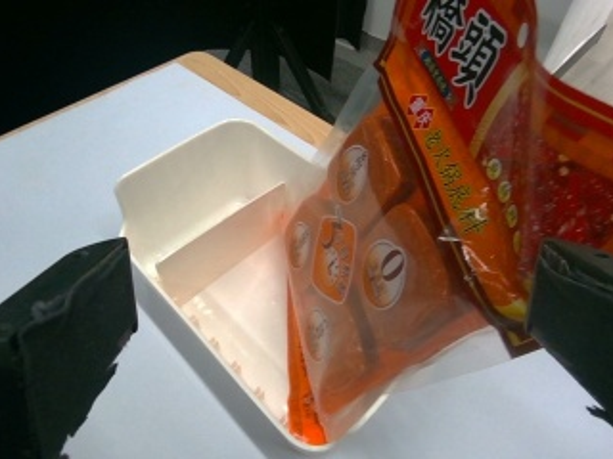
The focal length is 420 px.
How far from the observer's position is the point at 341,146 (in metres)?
0.26

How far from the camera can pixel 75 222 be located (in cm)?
39.5

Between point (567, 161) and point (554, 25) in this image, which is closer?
point (567, 161)

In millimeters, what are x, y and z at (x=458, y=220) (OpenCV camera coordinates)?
(64, -4, 177)

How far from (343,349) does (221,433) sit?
0.11 m

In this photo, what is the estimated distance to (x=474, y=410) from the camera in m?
0.29

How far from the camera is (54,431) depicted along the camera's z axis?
62mm

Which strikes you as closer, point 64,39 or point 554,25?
point 64,39

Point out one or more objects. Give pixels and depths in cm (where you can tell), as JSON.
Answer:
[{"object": "printed top band", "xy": [464, 58]}, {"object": "divider", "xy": [219, 245], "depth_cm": 32.8}]

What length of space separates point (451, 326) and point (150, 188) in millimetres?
245

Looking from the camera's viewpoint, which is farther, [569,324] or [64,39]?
[64,39]

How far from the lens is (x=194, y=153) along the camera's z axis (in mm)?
340

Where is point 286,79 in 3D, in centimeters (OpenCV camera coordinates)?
(-8.0, -59.0, 163.0)

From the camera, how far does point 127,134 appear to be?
1.570 feet

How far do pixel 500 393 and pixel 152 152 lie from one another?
405mm

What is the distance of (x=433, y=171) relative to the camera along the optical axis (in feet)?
0.64

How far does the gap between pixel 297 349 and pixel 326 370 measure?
0.170 feet

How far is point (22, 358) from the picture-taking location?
0.06 m
